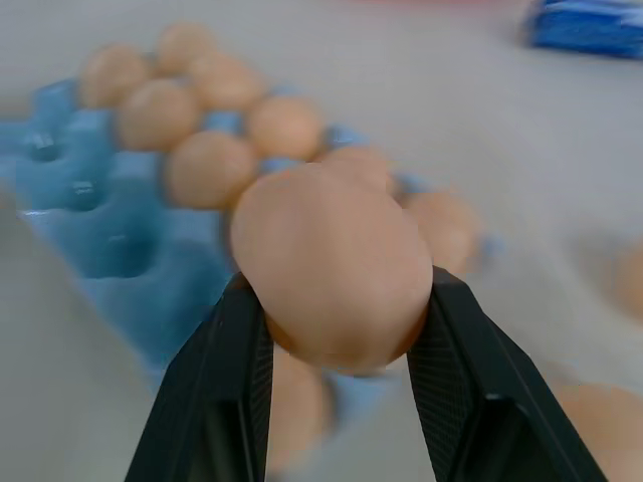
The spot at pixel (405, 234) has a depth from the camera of 0.076 m.
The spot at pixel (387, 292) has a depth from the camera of 0.068 m.
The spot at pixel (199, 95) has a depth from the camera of 0.196 m.
